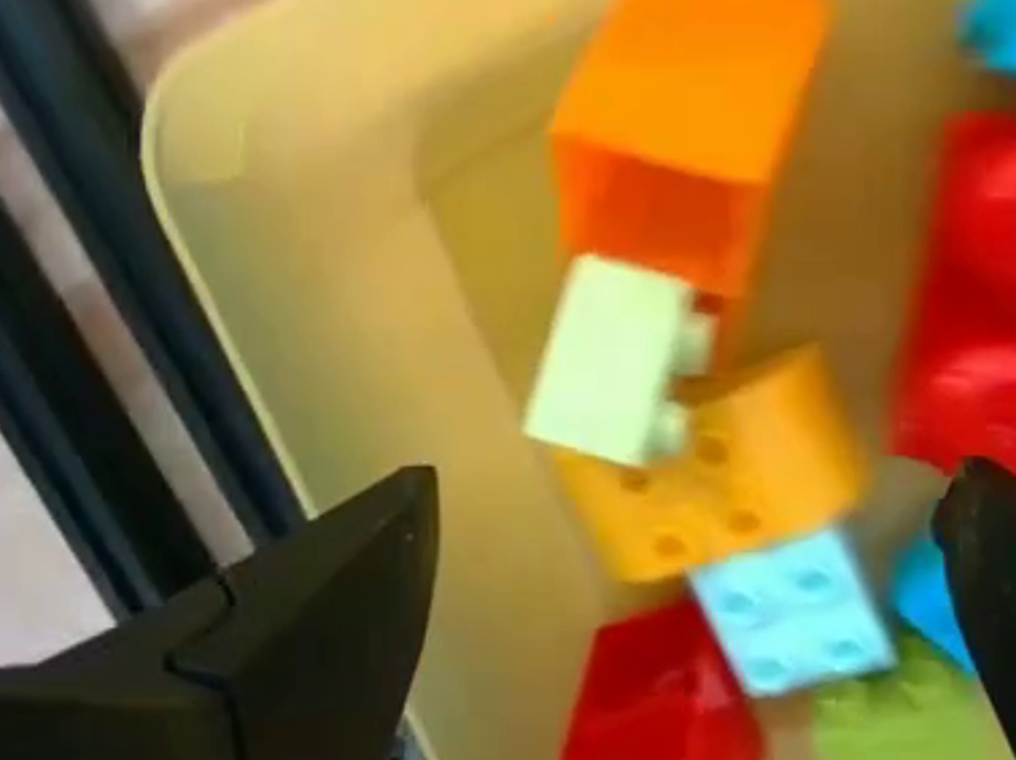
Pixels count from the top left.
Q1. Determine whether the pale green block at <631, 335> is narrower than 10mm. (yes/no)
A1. No

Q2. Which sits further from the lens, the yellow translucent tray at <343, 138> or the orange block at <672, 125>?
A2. The yellow translucent tray

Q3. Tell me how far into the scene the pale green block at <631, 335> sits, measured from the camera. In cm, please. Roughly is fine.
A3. 14cm

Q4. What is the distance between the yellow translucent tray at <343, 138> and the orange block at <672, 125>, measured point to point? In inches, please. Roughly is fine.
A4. 4in

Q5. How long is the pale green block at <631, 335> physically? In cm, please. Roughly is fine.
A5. 3cm

